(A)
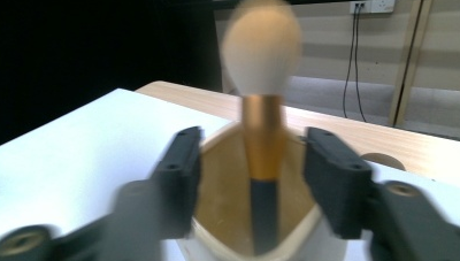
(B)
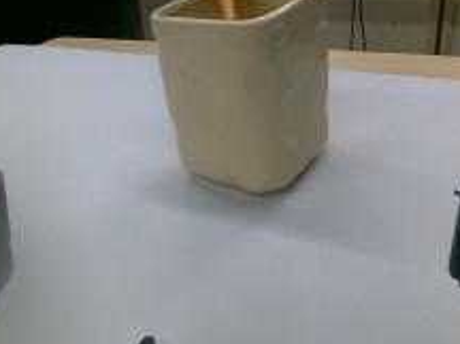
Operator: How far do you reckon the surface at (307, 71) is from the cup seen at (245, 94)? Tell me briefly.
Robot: approx 4.3 centimetres
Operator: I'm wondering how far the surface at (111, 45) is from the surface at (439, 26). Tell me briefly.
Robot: Approximately 108.6 centimetres.
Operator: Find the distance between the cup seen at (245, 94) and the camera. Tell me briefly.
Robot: 24.1 centimetres.
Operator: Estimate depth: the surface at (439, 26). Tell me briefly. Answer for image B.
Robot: 138.6 centimetres or so.
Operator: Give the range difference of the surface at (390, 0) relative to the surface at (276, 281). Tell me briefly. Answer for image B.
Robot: 117.2 centimetres.
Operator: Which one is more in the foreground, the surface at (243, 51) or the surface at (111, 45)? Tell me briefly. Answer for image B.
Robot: Closer: the surface at (243, 51)
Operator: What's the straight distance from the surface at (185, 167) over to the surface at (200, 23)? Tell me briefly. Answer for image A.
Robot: Around 128.8 centimetres, point to point.
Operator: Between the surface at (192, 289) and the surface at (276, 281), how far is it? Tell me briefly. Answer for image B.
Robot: It comes to 4.0 centimetres.
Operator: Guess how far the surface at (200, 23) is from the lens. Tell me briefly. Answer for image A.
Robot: Maybe 123.7 centimetres.
